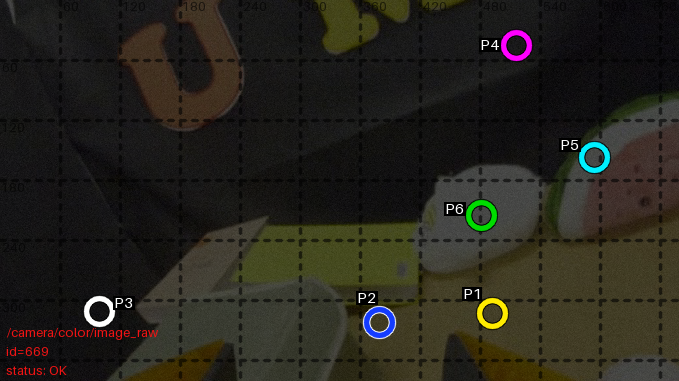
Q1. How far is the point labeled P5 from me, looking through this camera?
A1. 42.7cm.

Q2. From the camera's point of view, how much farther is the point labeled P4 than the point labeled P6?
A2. 11.8cm.

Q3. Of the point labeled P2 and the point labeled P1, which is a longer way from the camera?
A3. The point labeled P2.

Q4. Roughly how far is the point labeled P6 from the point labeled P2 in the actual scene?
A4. 19.5cm.

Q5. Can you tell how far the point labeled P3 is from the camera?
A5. 84.7cm.

